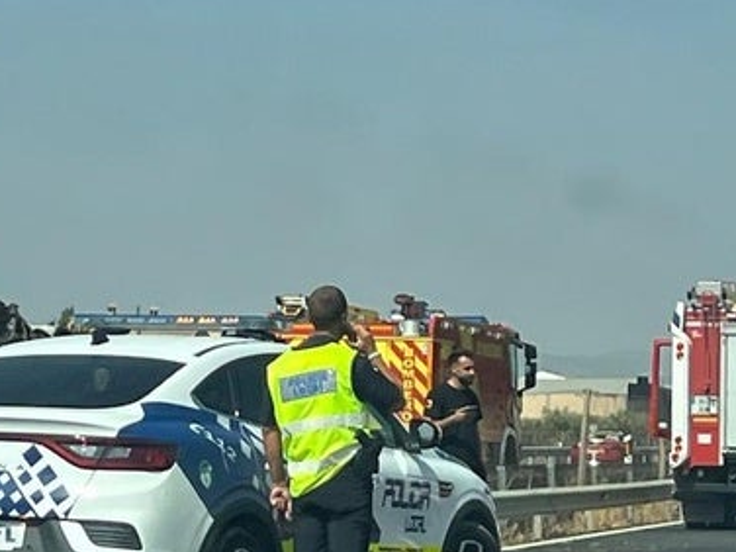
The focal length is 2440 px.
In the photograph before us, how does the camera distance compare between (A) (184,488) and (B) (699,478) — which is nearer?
(A) (184,488)

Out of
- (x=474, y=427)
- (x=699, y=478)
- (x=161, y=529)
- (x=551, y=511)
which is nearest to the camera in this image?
(x=161, y=529)

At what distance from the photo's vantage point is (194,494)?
10.6 meters

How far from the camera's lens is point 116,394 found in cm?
1093

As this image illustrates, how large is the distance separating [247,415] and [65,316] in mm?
11420

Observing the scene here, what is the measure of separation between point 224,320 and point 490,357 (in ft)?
27.2

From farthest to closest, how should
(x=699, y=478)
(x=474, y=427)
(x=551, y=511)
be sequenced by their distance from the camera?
(x=699, y=478)
(x=551, y=511)
(x=474, y=427)

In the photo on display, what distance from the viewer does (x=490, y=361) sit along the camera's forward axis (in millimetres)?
32420

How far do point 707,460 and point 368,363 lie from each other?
20791 mm

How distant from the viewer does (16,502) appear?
34.3ft

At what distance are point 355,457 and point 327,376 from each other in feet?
1.21

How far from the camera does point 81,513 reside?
10.4 meters

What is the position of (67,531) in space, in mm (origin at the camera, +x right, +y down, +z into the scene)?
(-1286, 1094, 10396)

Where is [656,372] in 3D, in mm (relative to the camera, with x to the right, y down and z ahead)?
(3838, 1290, 32597)

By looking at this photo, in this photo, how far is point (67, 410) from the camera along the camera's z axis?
10.7 meters

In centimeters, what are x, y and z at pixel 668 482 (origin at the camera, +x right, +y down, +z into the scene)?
(403, 277, 3287)

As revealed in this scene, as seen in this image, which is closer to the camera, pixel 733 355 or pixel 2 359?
pixel 2 359

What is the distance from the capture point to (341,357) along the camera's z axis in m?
10.7

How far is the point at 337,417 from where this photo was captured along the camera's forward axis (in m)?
10.5

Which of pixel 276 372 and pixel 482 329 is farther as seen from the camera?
pixel 482 329

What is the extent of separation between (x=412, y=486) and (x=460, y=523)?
2.20 ft

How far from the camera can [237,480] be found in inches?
432

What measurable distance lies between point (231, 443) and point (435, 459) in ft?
6.89
